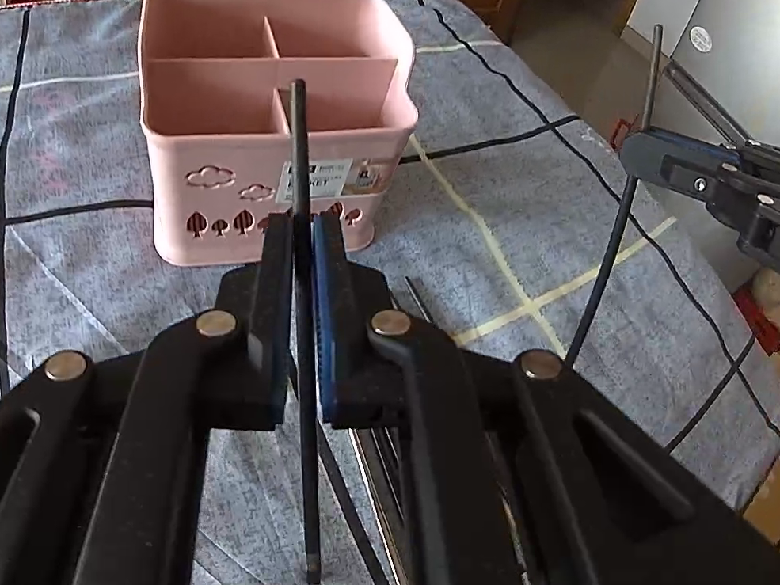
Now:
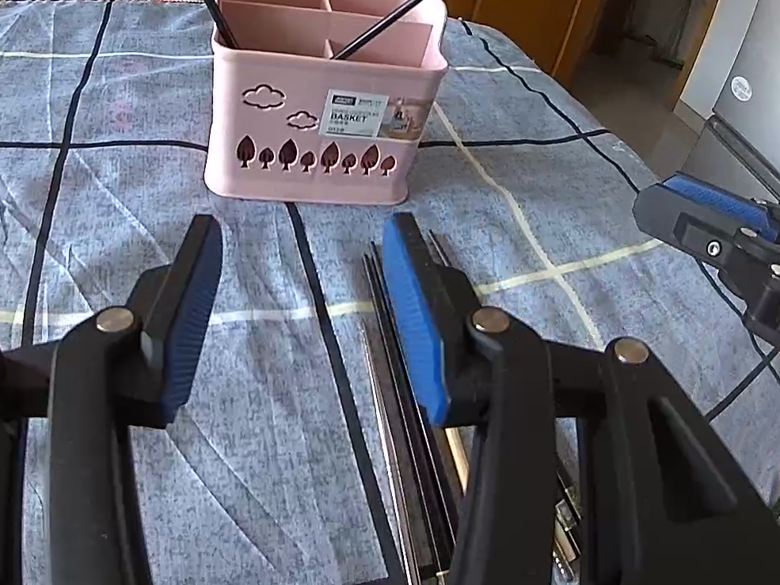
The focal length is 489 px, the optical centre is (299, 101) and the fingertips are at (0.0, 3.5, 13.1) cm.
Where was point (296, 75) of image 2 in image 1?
[245, 154]
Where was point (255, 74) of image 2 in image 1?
[197, 157]
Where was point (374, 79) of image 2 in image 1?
[335, 145]
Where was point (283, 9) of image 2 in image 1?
[221, 63]
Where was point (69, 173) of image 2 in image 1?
[11, 261]
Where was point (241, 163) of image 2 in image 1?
[193, 234]
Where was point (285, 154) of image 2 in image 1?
[240, 222]
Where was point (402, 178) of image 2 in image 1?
[369, 223]
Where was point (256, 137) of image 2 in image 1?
[207, 211]
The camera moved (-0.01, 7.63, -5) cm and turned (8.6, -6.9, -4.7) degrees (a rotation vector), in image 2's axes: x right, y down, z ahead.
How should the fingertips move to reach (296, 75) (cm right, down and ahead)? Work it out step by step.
Match in image 1: (245, 154)
Lens distortion: small
Without the rotation = (245, 154) rotated by (-8.6, 6.9, 4.7) degrees = (296, 227)
Parallax in y = 227 - 75 = 152 px
Pixels from centre = 227 - 101 = 126 px
Depth = (focal length × move down - pixels from centre × move ahead) / parallax = (489 × 7.63 - 126 × (-5)) / 152 = (3731.07 - (-630)) / 152 = 4361.07 / 152 = 28.7 cm
Right of the camera = (x - centre x) × depth / focal length = (296 - 299) × 28.7 / 489 = -0.2 cm
Down from the camera = (y - centre y) × depth / focal length = (75 - 101) × 28.7 / 489 = -1.5 cm
Offset = (right, down, depth) - fingertips = (-0.2, -1.5, 28.7) - (0.0, 3.5, 13.1) = (-0.2, -5.0, 15.6) cm
Between the fingers? no
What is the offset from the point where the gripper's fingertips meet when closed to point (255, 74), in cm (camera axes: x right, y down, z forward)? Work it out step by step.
Match in image 1: (197, 157)
Lens distortion: small
Without the rotation = (197, 157) rotated by (-8.6, 6.9, 4.7) degrees = (248, 225)
Parallax in y = 225 - 74 = 151 px
Pixels from centre = 225 - 101 = 124 px
Depth = (focal length × move down - pixels from centre × move ahead) / parallax = (489 × 7.63 - 124 × (-5)) / 151 = (3731.07 - (-620)) / 151 = 4351.07 / 151 = 28.8 cm
Right of the camera = (x - centre x) × depth / focal length = (255 - 299) × 28.8 / 489 = -2.6 cm
Down from the camera = (y - centre y) × depth / focal length = (74 - 101) × 28.8 / 489 = -1.6 cm
Offset = (right, down, depth) - fingertips = (-2.6, -1.6, 28.8) - (0.0, 3.5, 13.1) = (-2.6, -5.1, 15.7) cm
Between the fingers? no
